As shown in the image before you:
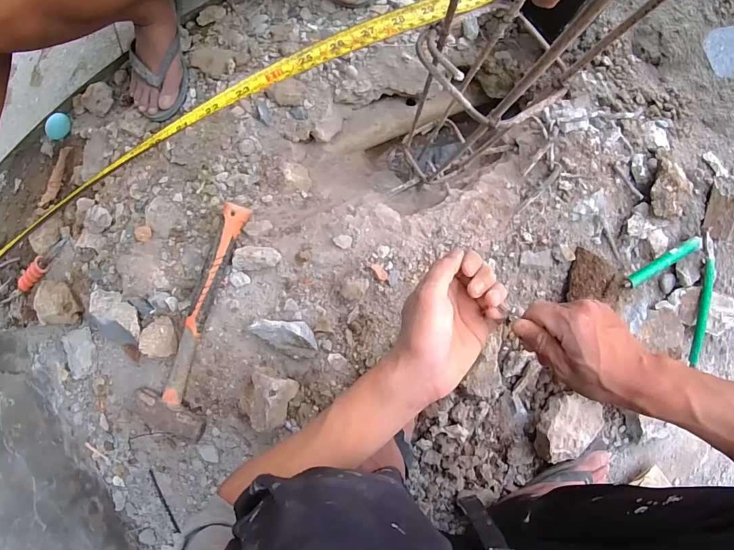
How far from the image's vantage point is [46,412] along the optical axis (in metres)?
0.562

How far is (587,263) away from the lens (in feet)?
1.729

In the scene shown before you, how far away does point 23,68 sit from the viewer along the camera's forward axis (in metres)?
0.647

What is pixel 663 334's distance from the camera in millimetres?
486

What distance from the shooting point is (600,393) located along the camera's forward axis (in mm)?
305

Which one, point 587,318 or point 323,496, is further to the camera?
point 587,318

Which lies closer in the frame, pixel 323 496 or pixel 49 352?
pixel 323 496

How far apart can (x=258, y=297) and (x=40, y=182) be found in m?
0.594

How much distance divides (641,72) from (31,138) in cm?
121.6

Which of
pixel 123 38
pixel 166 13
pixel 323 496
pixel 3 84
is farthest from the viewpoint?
pixel 123 38

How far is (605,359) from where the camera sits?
29.9cm

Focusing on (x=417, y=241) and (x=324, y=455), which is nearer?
(x=324, y=455)

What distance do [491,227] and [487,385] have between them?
0.218m

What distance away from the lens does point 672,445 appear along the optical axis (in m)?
0.554

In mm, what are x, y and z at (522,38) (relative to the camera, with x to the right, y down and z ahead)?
(291, -442, 651)

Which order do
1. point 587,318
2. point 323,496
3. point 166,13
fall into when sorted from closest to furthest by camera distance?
point 323,496
point 587,318
point 166,13

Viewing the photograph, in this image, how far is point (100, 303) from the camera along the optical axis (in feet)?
1.885

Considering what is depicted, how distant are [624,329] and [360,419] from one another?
247 millimetres

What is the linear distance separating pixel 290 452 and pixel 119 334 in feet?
1.336

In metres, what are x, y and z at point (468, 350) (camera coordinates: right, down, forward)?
(0.090, 0.066, 0.357)

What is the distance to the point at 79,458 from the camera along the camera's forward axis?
586 mm

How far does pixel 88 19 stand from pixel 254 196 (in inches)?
15.12

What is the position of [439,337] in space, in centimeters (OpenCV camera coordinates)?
(5.7, 4.8, 32.2)
